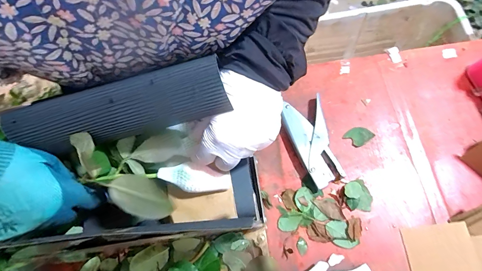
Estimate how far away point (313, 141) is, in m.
0.44
